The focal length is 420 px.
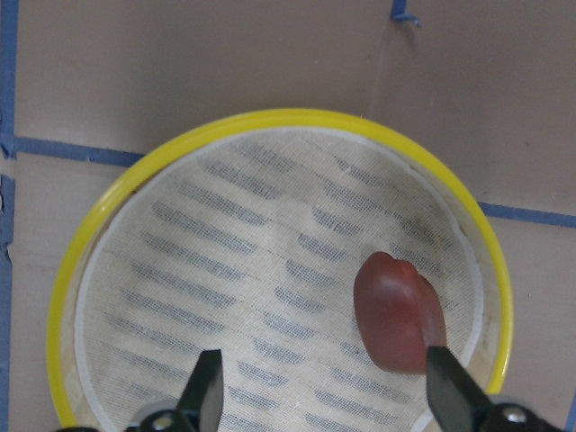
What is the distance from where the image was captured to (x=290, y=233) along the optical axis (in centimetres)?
22.8

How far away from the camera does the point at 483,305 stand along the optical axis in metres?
0.24

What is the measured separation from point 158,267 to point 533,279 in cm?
30.7

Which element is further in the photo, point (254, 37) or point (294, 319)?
point (254, 37)

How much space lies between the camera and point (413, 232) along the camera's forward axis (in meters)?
0.24

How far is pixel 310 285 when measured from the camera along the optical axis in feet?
0.77

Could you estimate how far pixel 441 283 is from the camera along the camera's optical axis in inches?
9.71

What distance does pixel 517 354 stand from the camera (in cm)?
36.6

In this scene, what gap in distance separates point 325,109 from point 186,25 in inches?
4.22

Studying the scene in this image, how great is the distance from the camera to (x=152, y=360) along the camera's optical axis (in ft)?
0.74

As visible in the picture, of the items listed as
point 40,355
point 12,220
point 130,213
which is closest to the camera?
point 130,213

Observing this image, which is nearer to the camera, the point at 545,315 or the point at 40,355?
the point at 40,355

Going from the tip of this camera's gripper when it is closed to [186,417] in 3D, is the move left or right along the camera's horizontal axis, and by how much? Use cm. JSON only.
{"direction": "left", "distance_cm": 4.0}

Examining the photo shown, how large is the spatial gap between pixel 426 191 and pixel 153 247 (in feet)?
0.49

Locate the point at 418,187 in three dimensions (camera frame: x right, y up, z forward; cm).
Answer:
(6.9, 1.6, 22.7)

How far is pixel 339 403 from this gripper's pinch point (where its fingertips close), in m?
0.10

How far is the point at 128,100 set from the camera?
0.905 ft

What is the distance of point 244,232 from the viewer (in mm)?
225

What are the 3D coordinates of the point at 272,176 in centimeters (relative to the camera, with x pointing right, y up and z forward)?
(-1.0, 2.1, 21.9)

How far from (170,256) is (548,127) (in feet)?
0.99

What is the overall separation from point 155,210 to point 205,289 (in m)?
0.05

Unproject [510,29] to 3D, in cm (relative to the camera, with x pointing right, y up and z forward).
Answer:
(16.2, 13.9, 30.6)

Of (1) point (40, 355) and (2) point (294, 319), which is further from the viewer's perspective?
(1) point (40, 355)

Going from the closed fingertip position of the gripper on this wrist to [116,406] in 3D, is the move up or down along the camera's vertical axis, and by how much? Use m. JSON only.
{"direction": "down", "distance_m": 0.042}

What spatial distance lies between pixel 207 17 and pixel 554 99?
0.27m

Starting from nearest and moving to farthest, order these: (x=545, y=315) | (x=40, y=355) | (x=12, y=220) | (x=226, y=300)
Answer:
1. (x=226, y=300)
2. (x=12, y=220)
3. (x=40, y=355)
4. (x=545, y=315)

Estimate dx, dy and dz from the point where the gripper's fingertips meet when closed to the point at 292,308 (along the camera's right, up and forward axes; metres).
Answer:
(-0.011, 0.006, 0.076)
